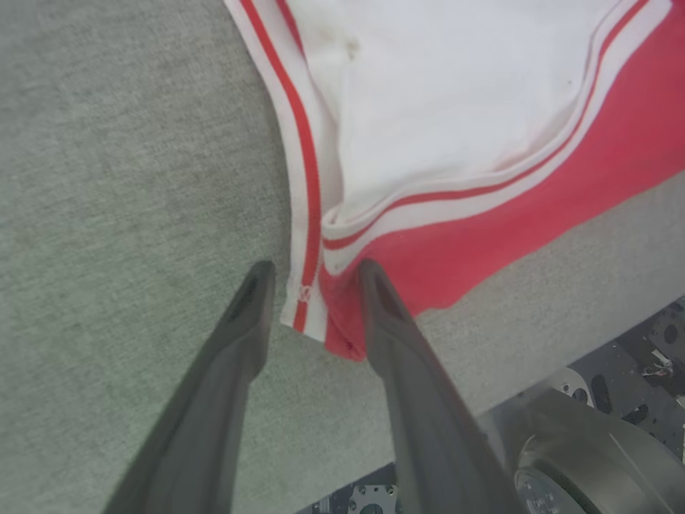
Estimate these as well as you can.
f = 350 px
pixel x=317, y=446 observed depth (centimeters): 14.0
